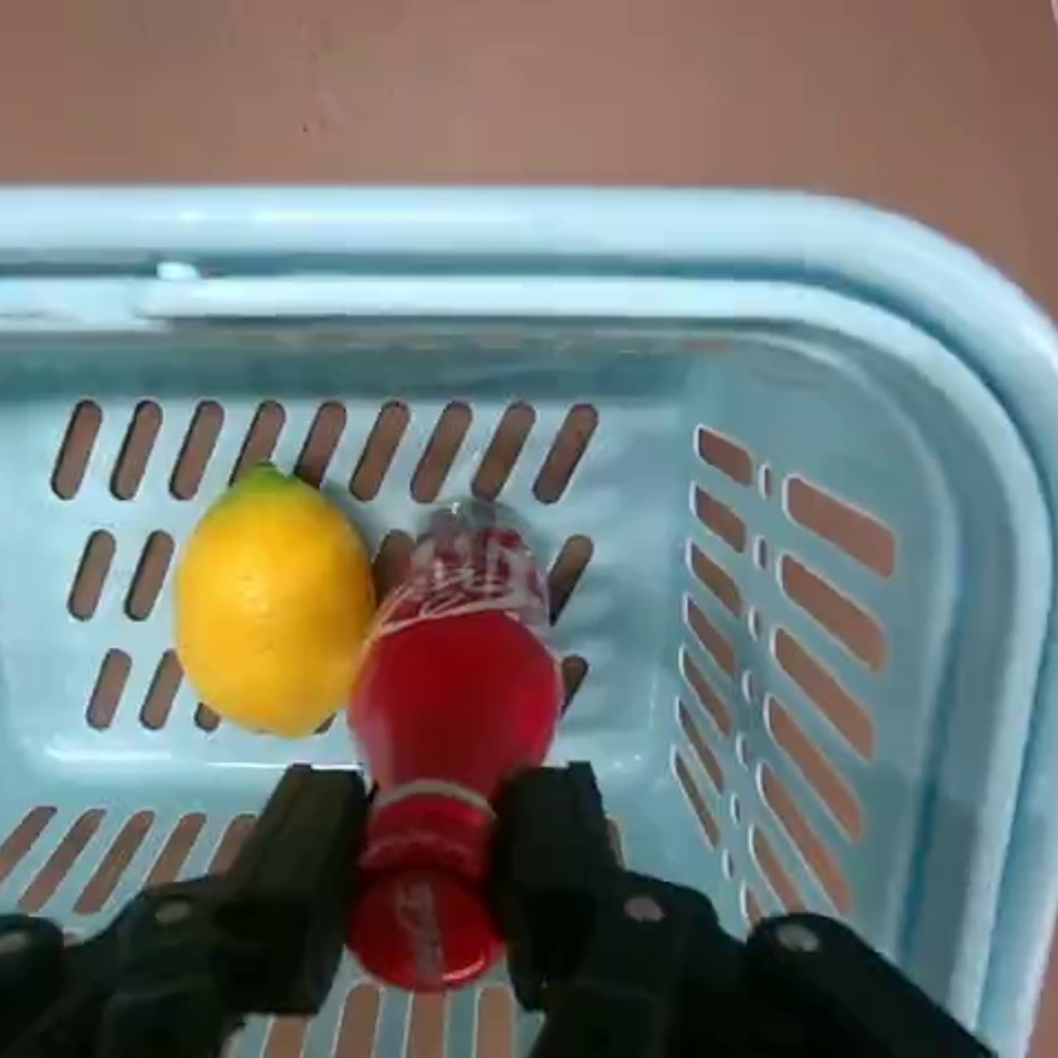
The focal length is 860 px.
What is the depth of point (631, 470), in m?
0.299
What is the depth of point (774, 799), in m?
0.220
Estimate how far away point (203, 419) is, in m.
0.302
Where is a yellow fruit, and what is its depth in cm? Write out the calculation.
Location: (272, 602)
Edges: (220, 714), (328, 499)
Span in the image = sqrt((328 - 220)^2 + (714 - 499)^2) = 241 px
True span: about 7.7 cm
Depth = focal length * true span / span in the image = 860 * 7.7 / 241 = 27.5 cm
